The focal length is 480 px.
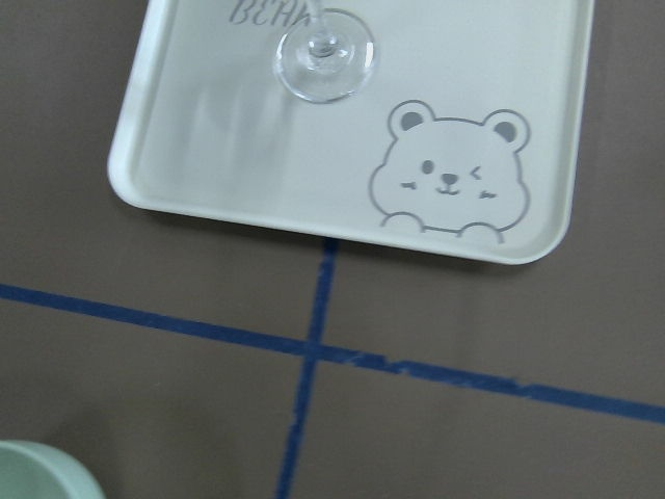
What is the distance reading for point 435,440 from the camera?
0.296 metres

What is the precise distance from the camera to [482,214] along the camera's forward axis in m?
0.313

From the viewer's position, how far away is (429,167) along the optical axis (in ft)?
1.059

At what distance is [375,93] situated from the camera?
33.6 centimetres

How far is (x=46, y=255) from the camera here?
345 millimetres

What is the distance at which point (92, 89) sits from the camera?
1.188ft

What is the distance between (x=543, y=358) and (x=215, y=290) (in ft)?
0.708

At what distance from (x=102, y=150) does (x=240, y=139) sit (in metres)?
0.105

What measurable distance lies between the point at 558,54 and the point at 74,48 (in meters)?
0.356

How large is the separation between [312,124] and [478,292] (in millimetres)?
161

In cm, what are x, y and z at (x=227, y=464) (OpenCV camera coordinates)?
(-6.8, 13.8, 30.7)

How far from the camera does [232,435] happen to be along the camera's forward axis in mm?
310

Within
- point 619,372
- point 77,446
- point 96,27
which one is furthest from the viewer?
point 96,27

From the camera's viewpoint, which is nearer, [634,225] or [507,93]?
[634,225]

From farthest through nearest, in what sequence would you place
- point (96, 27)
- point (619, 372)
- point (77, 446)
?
1. point (96, 27)
2. point (77, 446)
3. point (619, 372)

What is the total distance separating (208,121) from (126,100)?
2.37 inches

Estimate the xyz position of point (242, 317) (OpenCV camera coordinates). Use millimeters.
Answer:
(-61, 47, 322)

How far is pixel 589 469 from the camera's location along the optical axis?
28.4 cm

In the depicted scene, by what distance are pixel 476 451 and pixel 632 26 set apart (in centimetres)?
29.9

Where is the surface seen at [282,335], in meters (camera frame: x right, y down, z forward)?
(-0.034, 0.058, 0.317)

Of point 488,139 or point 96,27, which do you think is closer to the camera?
point 488,139

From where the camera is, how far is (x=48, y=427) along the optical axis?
0.323 metres
